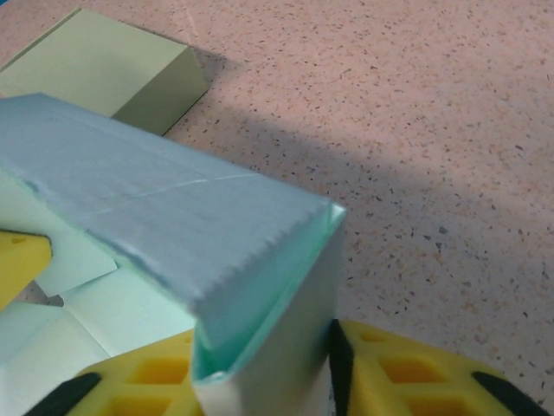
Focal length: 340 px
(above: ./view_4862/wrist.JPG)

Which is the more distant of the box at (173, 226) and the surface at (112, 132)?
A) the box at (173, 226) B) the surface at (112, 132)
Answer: B) the surface at (112, 132)
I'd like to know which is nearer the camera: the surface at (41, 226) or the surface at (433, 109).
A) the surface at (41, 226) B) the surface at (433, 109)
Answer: A) the surface at (41, 226)
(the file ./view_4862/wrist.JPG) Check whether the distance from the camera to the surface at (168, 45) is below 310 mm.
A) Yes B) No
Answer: A) Yes
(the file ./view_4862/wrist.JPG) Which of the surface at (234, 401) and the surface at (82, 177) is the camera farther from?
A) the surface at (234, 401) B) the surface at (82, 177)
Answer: B) the surface at (82, 177)
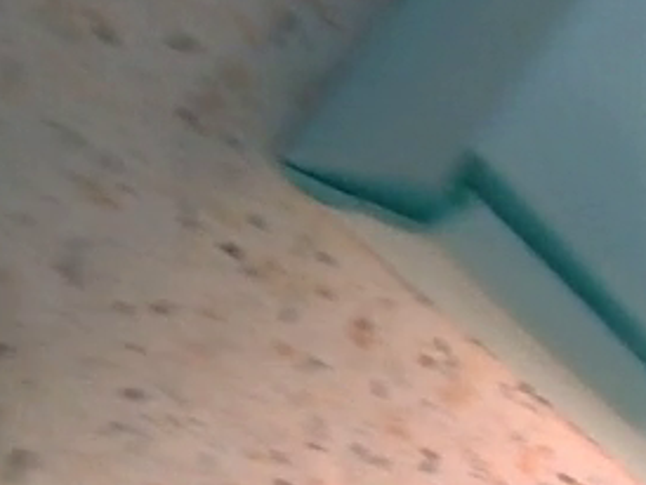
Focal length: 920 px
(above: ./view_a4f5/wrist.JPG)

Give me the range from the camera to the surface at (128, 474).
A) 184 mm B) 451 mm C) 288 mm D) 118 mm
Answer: D) 118 mm
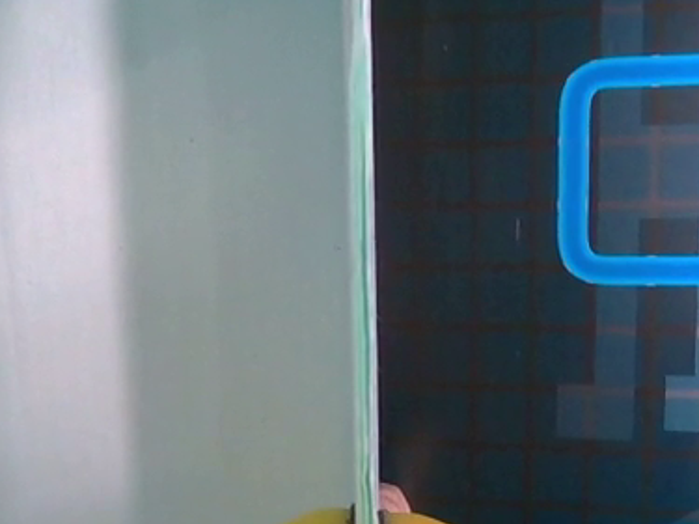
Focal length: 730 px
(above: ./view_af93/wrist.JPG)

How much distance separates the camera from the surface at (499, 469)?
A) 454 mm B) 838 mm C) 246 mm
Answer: A) 454 mm
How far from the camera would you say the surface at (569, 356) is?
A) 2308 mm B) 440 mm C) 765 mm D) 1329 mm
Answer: B) 440 mm
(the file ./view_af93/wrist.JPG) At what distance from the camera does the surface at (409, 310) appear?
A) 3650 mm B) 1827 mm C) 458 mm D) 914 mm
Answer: C) 458 mm
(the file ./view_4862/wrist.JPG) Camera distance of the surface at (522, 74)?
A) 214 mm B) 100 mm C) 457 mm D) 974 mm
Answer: A) 214 mm
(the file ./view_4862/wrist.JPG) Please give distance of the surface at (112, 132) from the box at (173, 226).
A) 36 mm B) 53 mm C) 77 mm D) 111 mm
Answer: B) 53 mm
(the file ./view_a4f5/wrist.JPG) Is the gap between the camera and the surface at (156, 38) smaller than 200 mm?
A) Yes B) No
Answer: A) Yes
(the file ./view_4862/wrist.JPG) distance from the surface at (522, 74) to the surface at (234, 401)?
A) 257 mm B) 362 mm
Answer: A) 257 mm
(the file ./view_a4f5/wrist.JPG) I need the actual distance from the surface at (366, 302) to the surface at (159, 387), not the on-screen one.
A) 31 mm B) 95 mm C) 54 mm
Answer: A) 31 mm
